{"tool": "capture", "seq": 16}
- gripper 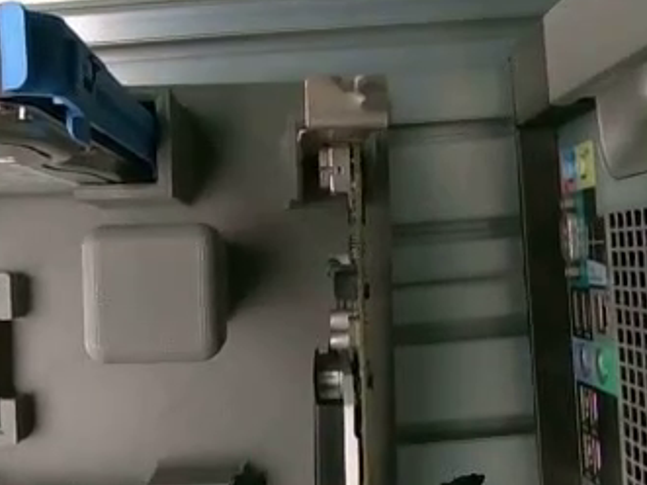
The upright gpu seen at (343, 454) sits 22.4 cm from the camera.
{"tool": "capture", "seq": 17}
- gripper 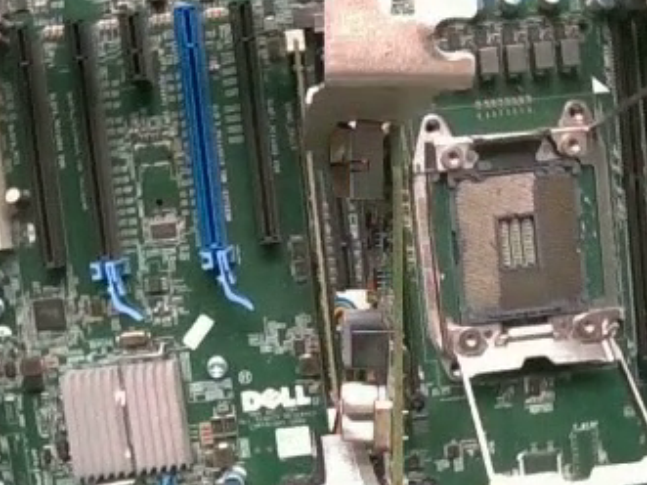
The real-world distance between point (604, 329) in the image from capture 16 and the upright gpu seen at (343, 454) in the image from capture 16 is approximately 10.2 cm.
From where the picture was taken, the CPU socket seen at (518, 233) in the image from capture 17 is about 29.9 cm away.
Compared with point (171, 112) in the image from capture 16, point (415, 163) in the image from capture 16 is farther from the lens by 4.5 cm.
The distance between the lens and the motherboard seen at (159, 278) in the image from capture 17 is 29.4 cm.
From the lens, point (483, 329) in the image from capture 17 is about 29.8 cm away.
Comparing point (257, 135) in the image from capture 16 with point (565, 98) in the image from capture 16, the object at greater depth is point (257, 135) in the image from capture 16.
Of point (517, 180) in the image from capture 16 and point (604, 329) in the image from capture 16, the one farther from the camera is point (517, 180) in the image from capture 16.
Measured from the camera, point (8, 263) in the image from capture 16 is 29.7 cm away.
